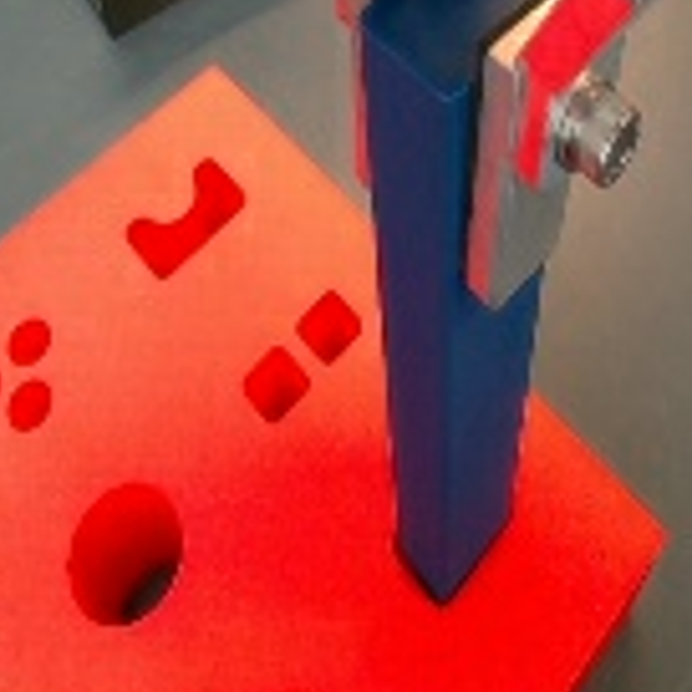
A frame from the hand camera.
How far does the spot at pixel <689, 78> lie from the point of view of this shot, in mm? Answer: It's about 388 mm away.
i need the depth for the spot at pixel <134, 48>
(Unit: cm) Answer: Depth: 42.5 cm.
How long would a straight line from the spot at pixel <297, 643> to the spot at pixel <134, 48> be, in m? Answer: That's roughly 0.280 m.
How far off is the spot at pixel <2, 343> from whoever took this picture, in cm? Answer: Around 28.7 cm.
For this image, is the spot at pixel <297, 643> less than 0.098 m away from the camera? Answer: No.
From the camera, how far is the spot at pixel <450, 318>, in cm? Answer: The camera is 14.7 cm from the spot at pixel <450, 318>.
